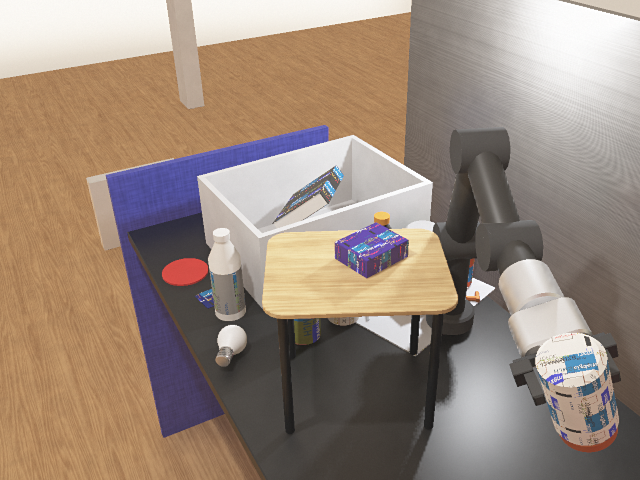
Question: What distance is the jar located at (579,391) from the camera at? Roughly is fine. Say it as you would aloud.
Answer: Two feet.

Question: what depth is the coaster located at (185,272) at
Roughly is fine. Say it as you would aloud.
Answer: Five feet.

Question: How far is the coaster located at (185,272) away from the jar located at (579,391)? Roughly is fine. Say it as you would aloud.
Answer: Three feet.

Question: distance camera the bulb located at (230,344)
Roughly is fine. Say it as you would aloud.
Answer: Four feet.

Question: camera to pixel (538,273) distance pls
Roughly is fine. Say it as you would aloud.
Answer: Three feet.

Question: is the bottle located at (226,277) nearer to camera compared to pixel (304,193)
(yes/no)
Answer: Yes.

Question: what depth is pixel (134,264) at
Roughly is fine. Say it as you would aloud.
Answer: Six feet.

